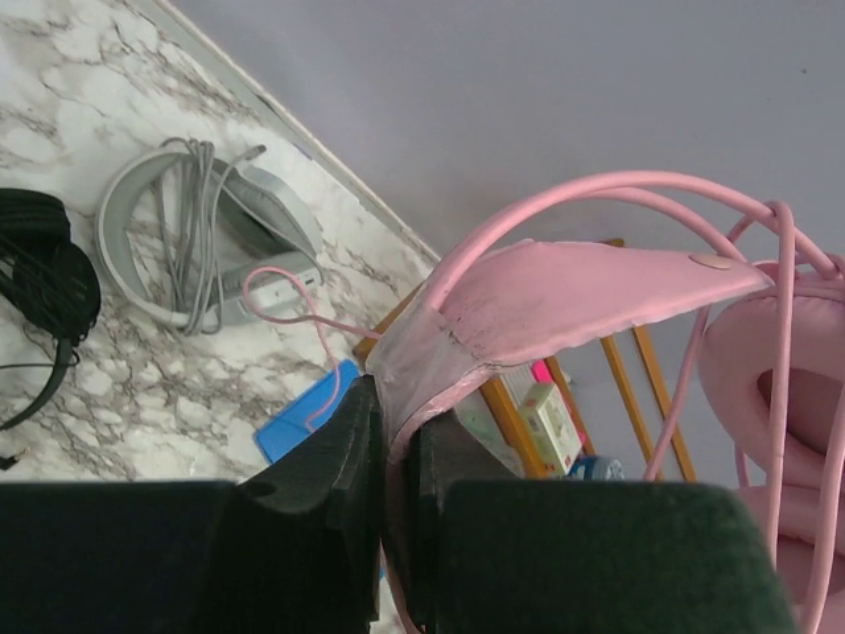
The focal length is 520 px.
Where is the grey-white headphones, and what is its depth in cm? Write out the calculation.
Position in the image: (271, 223)
Opposite edges: (112, 282), (290, 187)
Size in the image = √((290 − 112)² + (282 − 187)²) = 202 px
Physical size ≈ 18.0 cm
Depth = focal length × physical size / size in the image = 520 × 18.0 / 202 = 46.3 cm
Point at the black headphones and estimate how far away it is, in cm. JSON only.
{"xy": [48, 278], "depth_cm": 38.2}
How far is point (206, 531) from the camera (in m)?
0.031
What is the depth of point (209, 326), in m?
0.480
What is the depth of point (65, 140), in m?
0.452
